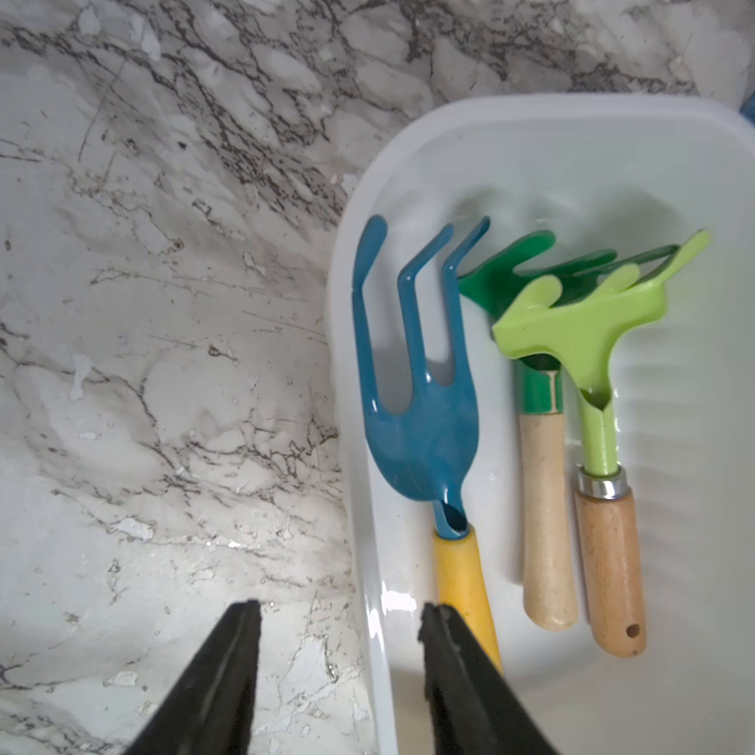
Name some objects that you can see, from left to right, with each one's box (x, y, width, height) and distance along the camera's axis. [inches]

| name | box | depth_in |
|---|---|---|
| blue garden hand fork | [352, 215, 149, 454] | 6.3 |
| light green garden fork | [493, 231, 217, 426] | 6.4 |

